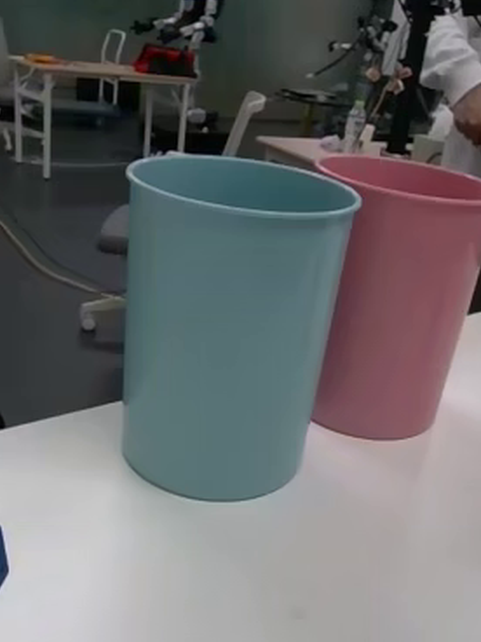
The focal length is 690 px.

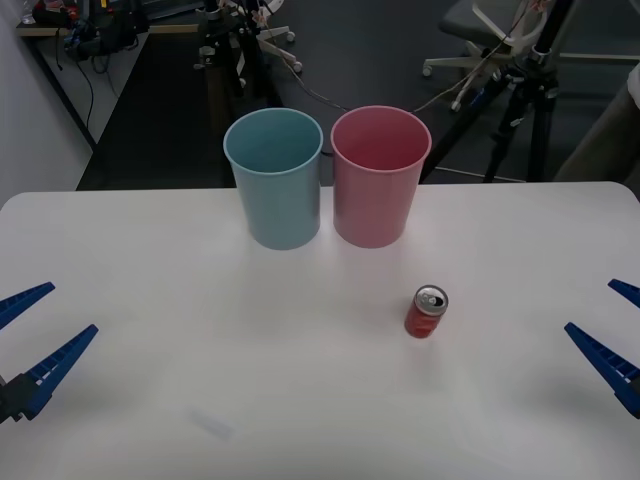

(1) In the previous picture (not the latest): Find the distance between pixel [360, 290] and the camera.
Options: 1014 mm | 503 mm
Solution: 503 mm
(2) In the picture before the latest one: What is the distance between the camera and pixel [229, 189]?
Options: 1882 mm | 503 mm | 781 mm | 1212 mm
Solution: 503 mm
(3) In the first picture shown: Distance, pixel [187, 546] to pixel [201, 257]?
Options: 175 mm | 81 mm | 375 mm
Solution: 175 mm
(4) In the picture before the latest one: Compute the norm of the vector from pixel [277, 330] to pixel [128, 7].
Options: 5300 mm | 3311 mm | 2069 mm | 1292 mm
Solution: 5300 mm
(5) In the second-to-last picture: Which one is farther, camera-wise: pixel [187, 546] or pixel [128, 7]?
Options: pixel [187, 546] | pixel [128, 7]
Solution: pixel [128, 7]
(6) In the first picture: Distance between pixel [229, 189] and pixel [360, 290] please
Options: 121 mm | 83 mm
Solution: 121 mm
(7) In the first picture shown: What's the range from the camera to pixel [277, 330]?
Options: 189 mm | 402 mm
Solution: 402 mm
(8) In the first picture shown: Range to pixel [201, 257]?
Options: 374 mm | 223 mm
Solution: 374 mm
